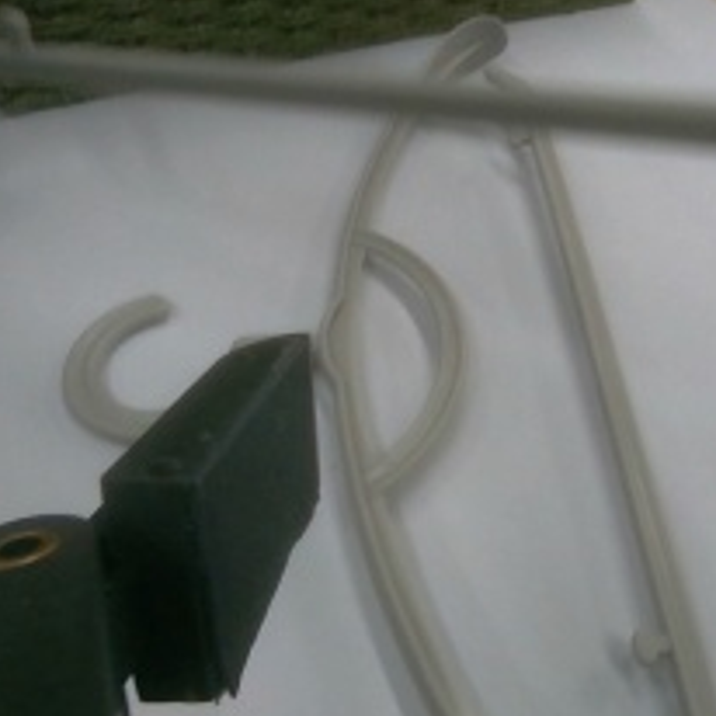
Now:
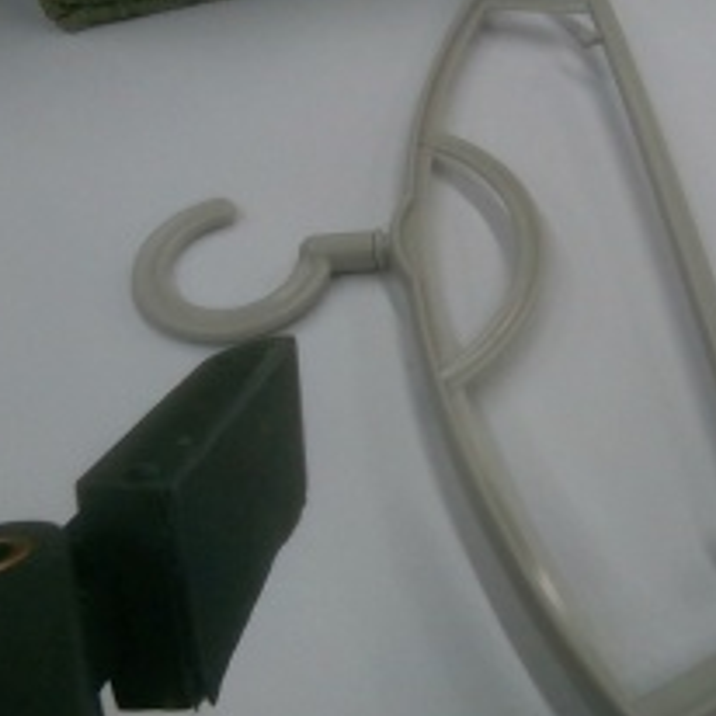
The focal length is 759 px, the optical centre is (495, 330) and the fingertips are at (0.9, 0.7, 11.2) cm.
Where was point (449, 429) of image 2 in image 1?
[368, 533]
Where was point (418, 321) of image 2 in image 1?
[343, 423]
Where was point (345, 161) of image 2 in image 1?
[279, 258]
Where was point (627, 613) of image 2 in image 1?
out of view
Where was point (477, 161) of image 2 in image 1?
[405, 261]
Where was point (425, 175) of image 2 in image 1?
[356, 272]
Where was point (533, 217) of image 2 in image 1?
[456, 317]
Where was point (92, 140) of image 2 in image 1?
[27, 231]
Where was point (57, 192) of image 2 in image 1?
out of view
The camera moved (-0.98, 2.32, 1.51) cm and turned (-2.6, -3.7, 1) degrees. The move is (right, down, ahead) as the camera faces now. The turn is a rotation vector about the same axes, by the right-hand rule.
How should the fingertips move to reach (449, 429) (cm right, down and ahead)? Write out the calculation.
In image 1: (368, 533)
Lens distortion: small
Without the rotation = (368, 533) rotated by (2.6, 3.7, -1) degrees = (422, 497)
Disparity in y = 497 - 429 = 68 px
Pixels from centre = 497 - 330 = 167 px
Depth = (focal length * move down - pixels from centre * move ahead) / disparity = (759 * 2.32 - 167 * 1.51) / 68 = (1760.88 - 252.17) / 68 = 1508.71 / 68 = 22.2 cm
Right of the camera = (x - centre x) * depth / focal length = (449 - 495) * 22.2 / 759 = -1.3 cm
Down from the camera = (y - centre y) * depth / focal length = (429 - 330) * 22.2 / 759 = 2.9 cm
Offset = (right, down, depth) - fingertips = (-1.3, 2.9, 22.2) - (0.9, 0.7, 11.2) = (-2.2, 2.2, 11.0) cm
Would closing now pinch that exact spot? no
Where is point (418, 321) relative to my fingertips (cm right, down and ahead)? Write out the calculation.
In image 1: (343, 423)
Lens distortion: small
Without the rotation = (343, 423) rotated by (2.6, 3.7, -1) degrees = (395, 390)
Disparity in y = 390 - 321 = 69 px
Pixels from centre = 390 - 330 = 60 px
Depth = (focal length * move down - pixels from centre * move ahead) / disparity = (759 * 2.32 - 60 * 1.51) / 69 = (1760.88 - 90.6) / 69 = 1670.28 / 69 = 24.2 cm
Right of the camera = (x - centre x) * depth / focal length = (418 - 495) * 24.2 / 759 = -2.5 cm
Down from the camera = (y - centre y) * depth / focal length = (321 - 330) * 24.2 / 759 = -0.3 cm
Offset = (right, down, depth) - fingertips = (-2.5, -0.3, 24.2) - (0.9, 0.7, 11.2) = (-3.4, -1.0, 13.0) cm
Would closing now pinch that exact spot? no
